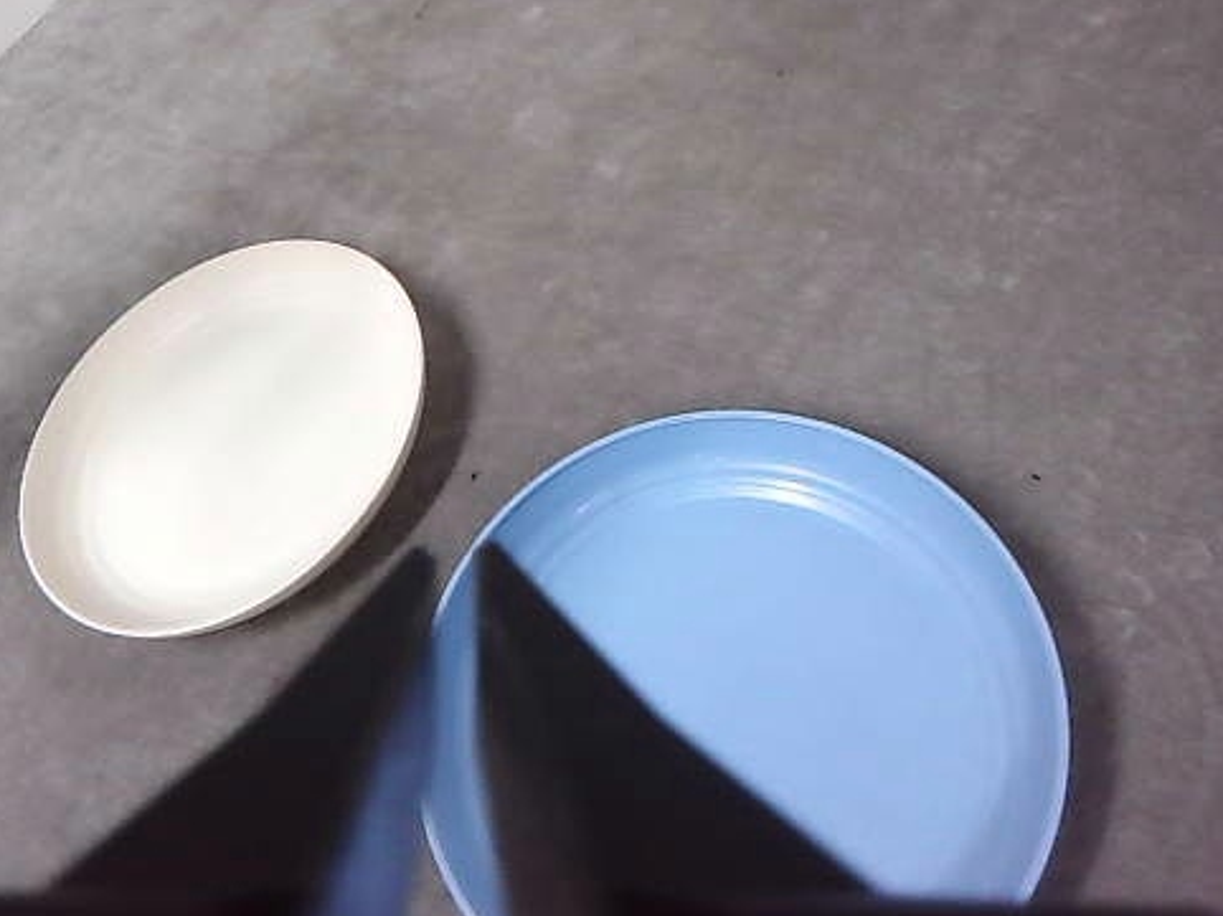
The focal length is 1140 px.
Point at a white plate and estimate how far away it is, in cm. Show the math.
Location: (232, 435)
Opposite edges: (57, 608), (391, 274)
Apparent span = sqrt((391 - 57)**2 + (608 - 274)**2) = 472 px
Actual span ~ 19.7 cm
Distance from the camera = focal length * actual span / apparent span = 1140 * 19.7 / 472 = 47.6 cm
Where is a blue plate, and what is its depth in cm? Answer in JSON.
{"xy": [813, 645], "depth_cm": 37.2}
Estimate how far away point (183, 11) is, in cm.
78.0
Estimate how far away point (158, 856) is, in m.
0.070
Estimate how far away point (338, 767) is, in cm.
7.9
